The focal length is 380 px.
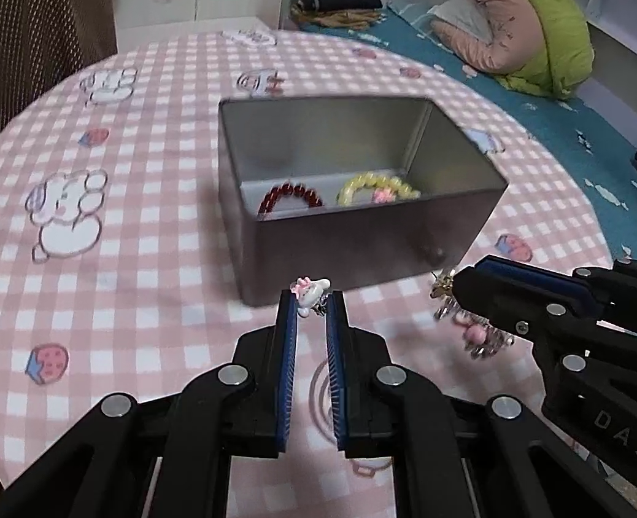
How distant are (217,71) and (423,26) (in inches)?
57.63

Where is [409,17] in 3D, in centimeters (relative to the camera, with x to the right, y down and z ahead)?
(43.6, -111.0, 146.5)

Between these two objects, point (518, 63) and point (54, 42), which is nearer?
point (54, 42)

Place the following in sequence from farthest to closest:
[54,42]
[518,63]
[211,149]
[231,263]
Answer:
[518,63], [54,42], [211,149], [231,263]

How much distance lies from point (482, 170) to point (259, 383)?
0.18 meters

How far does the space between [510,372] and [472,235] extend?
0.09 meters

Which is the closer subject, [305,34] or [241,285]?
[241,285]

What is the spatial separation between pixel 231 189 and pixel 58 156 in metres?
0.18

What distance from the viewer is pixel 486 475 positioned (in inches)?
2.48

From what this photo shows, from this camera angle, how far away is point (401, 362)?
7.36 inches

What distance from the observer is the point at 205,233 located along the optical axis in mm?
217

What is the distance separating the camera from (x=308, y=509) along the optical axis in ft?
0.45

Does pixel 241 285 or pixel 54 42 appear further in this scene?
pixel 54 42

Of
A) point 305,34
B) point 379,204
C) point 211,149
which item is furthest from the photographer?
point 305,34

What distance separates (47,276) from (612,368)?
0.25 metres

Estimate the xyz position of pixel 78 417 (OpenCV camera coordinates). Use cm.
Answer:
(-10.8, 7.7, 13.7)

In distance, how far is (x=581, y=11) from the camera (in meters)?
1.03

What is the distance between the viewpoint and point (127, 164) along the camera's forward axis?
0.793ft

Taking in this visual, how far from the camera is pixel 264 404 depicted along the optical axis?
0.08 metres

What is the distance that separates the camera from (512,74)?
3.895 ft

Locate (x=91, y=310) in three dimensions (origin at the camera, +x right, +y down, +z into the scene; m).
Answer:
(-0.119, 0.030, 0.172)

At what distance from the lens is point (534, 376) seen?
188 millimetres

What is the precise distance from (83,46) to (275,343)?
82.7 cm
